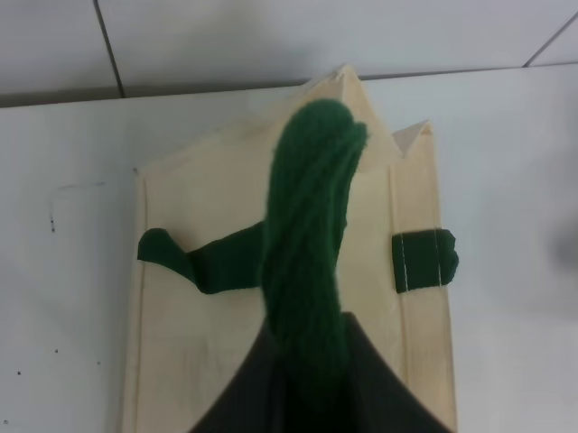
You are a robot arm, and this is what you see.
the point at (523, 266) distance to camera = 51.8 centimetres
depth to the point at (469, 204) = 52.8 centimetres
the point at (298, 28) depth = 46.5 centimetres
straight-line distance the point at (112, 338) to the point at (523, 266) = 37.4 centimetres
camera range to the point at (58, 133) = 49.6 centimetres
